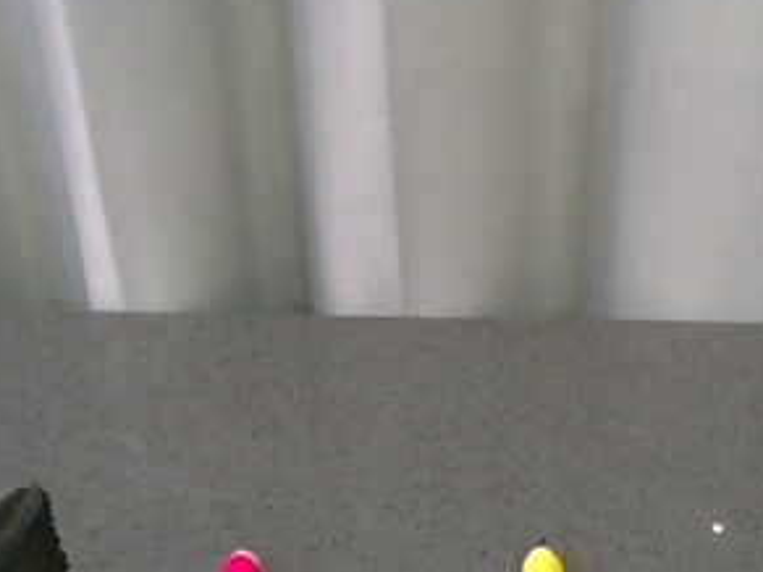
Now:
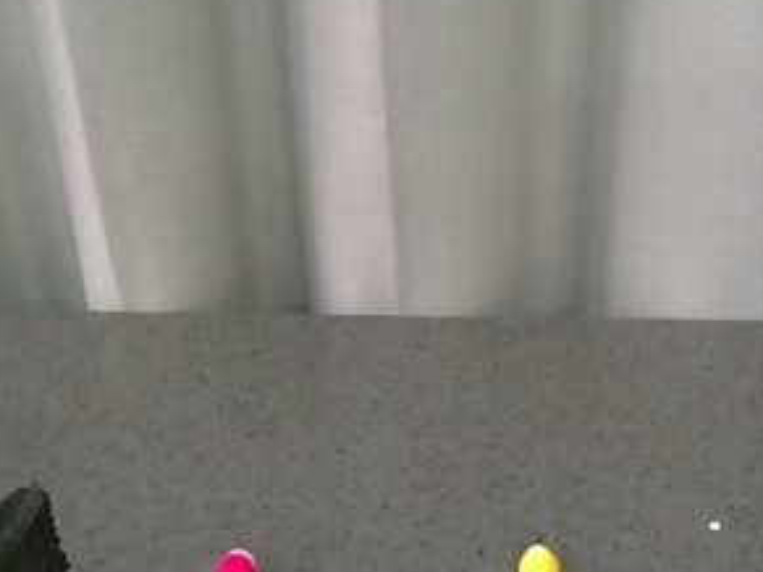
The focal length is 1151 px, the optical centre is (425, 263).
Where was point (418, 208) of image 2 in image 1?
[421, 209]
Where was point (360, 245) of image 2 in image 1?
[363, 246]
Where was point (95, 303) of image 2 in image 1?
[98, 302]
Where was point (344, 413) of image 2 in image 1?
[347, 414]
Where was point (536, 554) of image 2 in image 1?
[539, 556]
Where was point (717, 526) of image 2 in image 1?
[719, 528]
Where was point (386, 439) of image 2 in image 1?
[389, 440]
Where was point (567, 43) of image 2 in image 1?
[571, 44]
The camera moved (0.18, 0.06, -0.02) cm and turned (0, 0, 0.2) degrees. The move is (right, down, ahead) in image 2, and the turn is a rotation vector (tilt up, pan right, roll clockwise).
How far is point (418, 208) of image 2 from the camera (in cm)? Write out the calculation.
Match in image 1: (421, 209)
Lens distortion: small
Without the rotation = (421, 209) rotated by (0, 0, -0.2) degrees = (421, 209)
Shift in x = 421 - 418 = 3 px, too small to triangulate
Estimated depth ≈ 60.4 cm
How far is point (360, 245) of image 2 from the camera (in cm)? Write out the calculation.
Match in image 1: (363, 246)
Lens distortion: small
Without the rotation = (363, 246) rotated by (0, 0, -0.2) degrees = (363, 246)
Shift in x = 363 - 360 = 3 px, too small to triangulate
Estimated depth ≈ 62.4 cm
